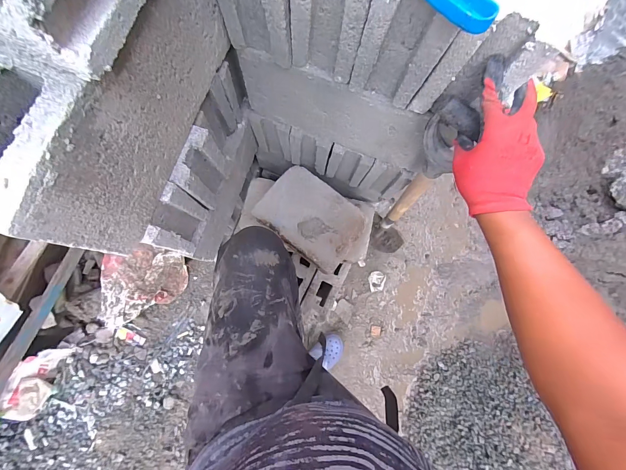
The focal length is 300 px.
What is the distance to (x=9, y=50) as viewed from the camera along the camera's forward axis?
0.242 meters

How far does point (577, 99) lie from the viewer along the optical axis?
139.3 centimetres

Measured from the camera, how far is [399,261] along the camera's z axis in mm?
1433

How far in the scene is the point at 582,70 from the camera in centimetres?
141.8

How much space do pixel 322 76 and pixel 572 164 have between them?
1.483 metres

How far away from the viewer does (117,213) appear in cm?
34.9

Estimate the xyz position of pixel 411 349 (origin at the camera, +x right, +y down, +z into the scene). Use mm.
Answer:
(448, 524, 1368)

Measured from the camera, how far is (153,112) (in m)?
0.350

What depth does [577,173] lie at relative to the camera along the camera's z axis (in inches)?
53.91

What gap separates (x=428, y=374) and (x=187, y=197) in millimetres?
1303

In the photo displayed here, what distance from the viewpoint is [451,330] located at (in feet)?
4.597

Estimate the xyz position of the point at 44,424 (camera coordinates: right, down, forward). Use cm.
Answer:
(-99.4, 70.2, 111.0)

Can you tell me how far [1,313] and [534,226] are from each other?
1075 millimetres

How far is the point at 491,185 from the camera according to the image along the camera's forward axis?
0.379 metres

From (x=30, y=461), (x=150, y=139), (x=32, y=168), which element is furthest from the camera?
(x=30, y=461)

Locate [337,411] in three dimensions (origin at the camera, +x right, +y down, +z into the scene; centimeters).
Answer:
(3.1, 22.5, 38.2)

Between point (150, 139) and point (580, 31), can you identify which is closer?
point (150, 139)

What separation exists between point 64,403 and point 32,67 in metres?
1.361

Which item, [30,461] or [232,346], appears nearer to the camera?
[232,346]

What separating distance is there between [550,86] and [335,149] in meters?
1.447

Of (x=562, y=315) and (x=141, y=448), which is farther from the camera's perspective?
(x=141, y=448)

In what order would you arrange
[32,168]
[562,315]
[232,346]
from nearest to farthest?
[32,168], [562,315], [232,346]

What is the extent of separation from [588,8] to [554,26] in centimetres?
13.0
